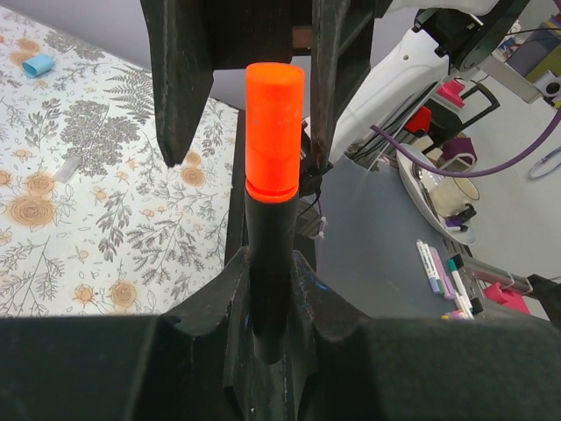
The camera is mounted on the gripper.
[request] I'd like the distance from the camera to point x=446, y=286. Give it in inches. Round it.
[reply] It's 27 in away.
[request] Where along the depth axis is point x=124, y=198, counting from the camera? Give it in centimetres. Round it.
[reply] Estimated at 45 cm.
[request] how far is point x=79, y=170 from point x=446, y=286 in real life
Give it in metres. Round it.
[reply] About 0.67 m, straight-line.
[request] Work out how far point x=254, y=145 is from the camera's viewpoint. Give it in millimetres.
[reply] That's 91 mm.
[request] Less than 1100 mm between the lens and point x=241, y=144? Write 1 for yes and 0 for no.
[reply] 1
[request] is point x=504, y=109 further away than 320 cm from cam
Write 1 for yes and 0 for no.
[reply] 0
